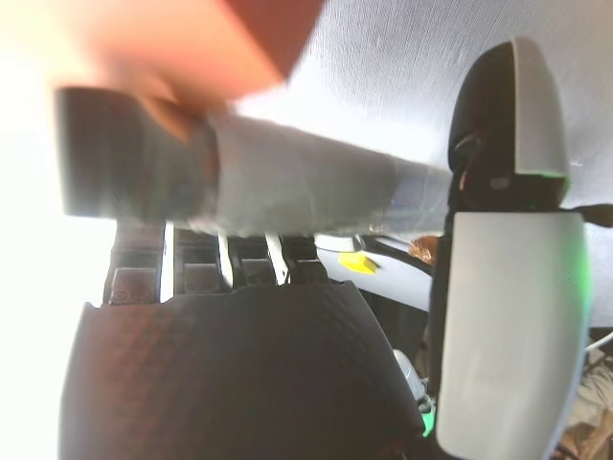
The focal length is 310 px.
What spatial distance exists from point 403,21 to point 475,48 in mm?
32

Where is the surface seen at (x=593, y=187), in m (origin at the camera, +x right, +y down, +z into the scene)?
(0.168, -0.035, 0.171)

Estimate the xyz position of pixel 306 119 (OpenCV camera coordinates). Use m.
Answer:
(-0.001, -0.090, 0.214)

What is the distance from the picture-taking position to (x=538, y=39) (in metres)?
0.11

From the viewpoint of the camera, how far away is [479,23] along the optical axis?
11.5cm

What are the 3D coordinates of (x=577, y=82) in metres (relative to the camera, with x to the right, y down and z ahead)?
(0.112, -0.068, 0.119)

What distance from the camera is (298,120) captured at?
8.56 inches

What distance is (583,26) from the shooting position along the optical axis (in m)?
0.10

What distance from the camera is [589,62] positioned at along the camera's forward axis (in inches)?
4.36

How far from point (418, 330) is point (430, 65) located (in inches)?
43.16

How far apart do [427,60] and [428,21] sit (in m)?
0.02

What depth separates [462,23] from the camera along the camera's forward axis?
0.12m

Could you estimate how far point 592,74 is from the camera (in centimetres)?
11.4

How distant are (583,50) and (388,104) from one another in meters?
0.09

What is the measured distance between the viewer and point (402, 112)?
17.5 centimetres

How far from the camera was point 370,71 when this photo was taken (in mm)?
157

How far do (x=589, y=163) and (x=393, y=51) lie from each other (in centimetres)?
12.1
